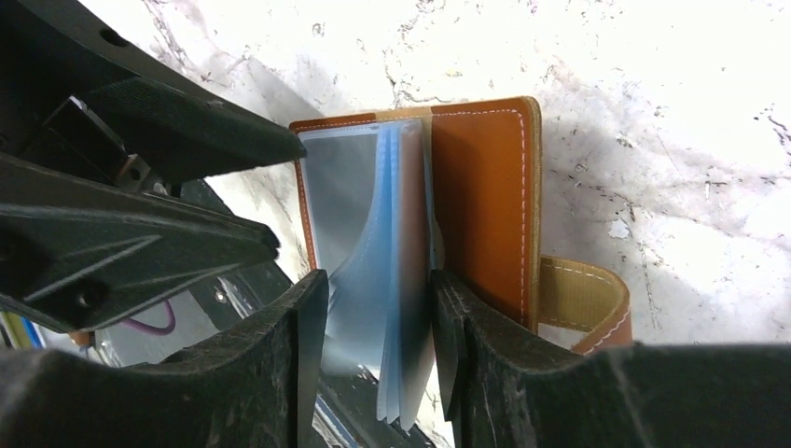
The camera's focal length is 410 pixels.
Q: Please report the left/right offset of the brown card holder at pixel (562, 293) from the gripper. Round it. Use a full sentence.
A: The lateral shift required before the jaws line up with the brown card holder is 0.06 meters to the right.
Q: Give the depth of the brown card holder relative to the camera. Round it. Tell me briefly.
A: The brown card holder sits 0.13 meters from the camera.
